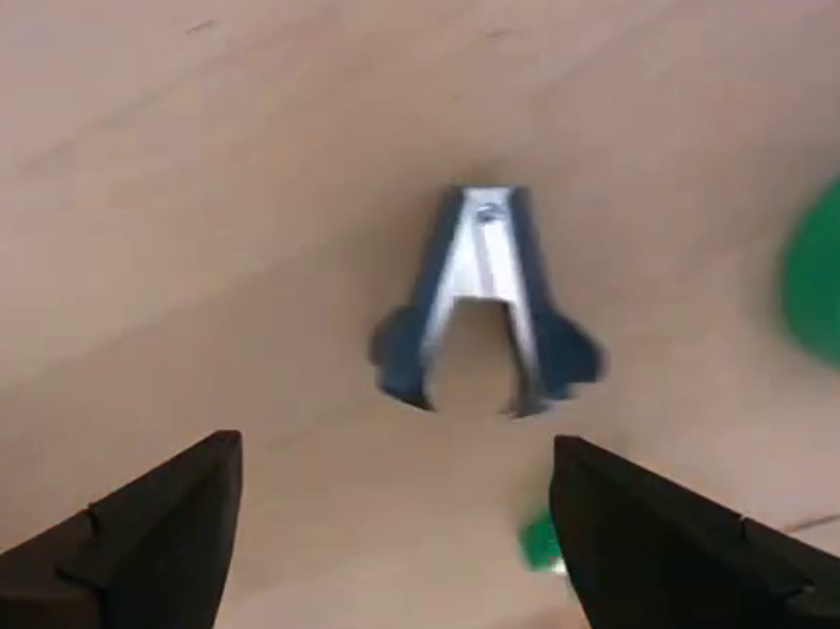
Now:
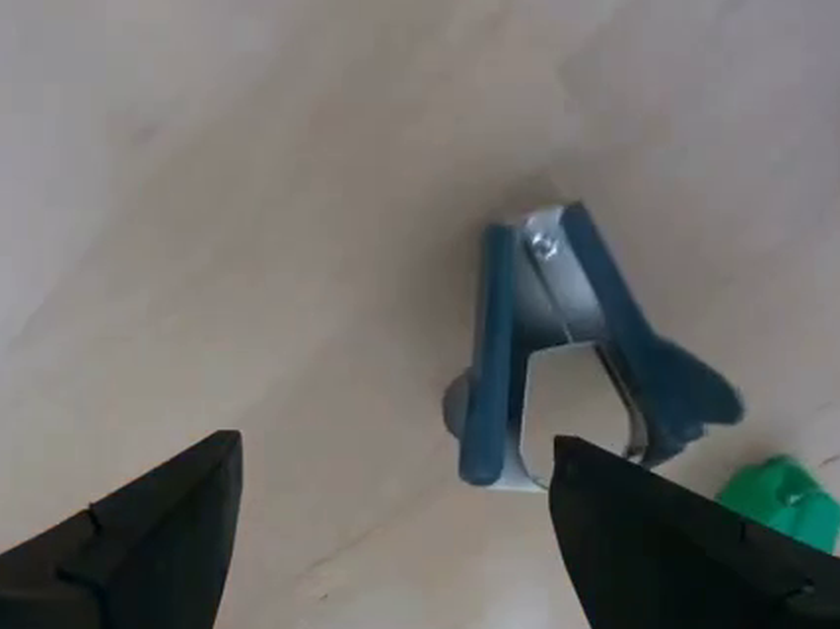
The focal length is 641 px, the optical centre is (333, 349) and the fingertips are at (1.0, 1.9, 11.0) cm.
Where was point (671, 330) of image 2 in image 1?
[571, 308]
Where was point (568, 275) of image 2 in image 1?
[502, 246]
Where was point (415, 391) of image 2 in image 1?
[345, 320]
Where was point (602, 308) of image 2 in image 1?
[519, 273]
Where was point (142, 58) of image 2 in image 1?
out of view
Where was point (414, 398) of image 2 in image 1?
[343, 326]
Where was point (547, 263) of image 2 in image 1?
[490, 231]
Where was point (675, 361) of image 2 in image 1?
[567, 331]
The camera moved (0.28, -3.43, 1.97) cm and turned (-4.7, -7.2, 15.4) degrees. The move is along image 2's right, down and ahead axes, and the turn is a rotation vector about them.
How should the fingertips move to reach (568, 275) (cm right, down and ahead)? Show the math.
Match in image 1: (502, 246)
Lens distortion: small
Corrected for the turn = (502, 246) rotated by (4.7, 7.2, -15.4) degrees = (552, 131)
Disparity in y = 131 - 275 = -144 px
Pixels from centre = 131 - 349 = -218 px
Depth = (focal length * move down - pixels from centre * move ahead) / disparity = (641 * (-3.43) - (-218) * 1.97) / (-144) = (-2198.63 - (-429.46)) / (-144) = -1769.17 / (-144) = 12.3 cm
Right of the camera = (x - centre x) * depth / focal length = (568 - 333) * 12.3 / 641 = 4.5 cm
Down from the camera = (y - centre y) * depth / focal length = (275 - 349) * 12.3 / 641 = -1.4 cm
Offset = (right, down, depth) - fingertips = (4.5, -1.4, 12.3) - (1.0, 1.9, 11.0) = (3.5, -3.3, 1.3) cm
If I closed now, would that point be between the fingertips? no
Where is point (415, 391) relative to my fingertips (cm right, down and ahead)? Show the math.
Match in image 1: (345, 320)
Lens distortion: small
Corrected for the turn = (345, 320) rotated by (4.7, 7.2, -15.4) degrees = (410, 254)
Disparity in y = 254 - 391 = -137 px
Pixels from centre = 254 - 349 = -95 px
Depth = (focal length * move down - pixels from centre * move ahead) / disparity = (641 * (-3.43) - (-95) * 1.97) / (-137) = (-2198.63 - (-187.15)) / (-137) = -2011.48 / (-137) = 14.7 cm
Right of the camera = (x - centre x) * depth / focal length = (415 - 333) * 14.7 / 641 = 1.9 cm
Down from the camera = (y - centre y) * depth / focal length = (391 - 349) * 14.7 / 641 = 1.0 cm
Offset = (right, down, depth) - fingertips = (1.9, 1.0, 14.7) - (1.0, 1.9, 11.0) = (0.9, -0.9, 3.7) cm
If I closed now, would that point be between the fingertips? no
